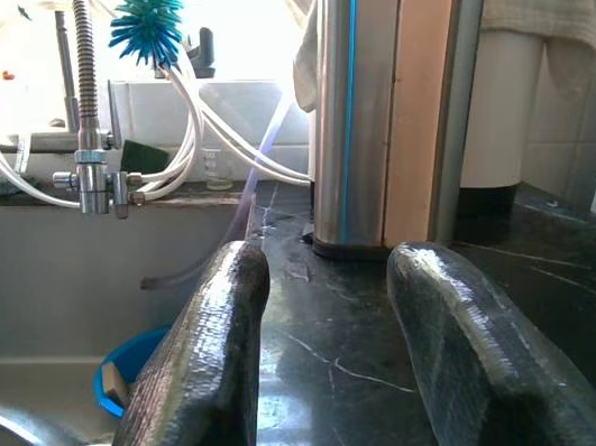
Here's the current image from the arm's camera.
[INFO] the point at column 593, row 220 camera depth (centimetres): 43
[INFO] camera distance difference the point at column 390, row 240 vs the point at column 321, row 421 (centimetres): 15
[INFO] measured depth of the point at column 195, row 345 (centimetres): 6
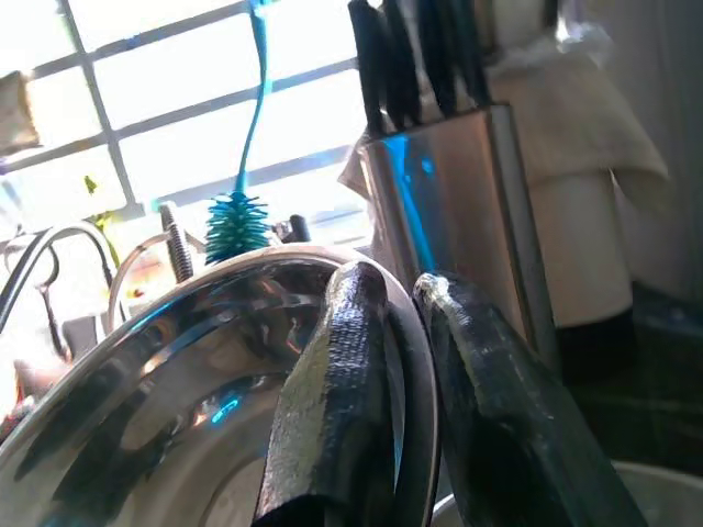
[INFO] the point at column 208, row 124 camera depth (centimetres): 58
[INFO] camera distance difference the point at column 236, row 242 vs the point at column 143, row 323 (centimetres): 22
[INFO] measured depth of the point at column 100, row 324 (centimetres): 62
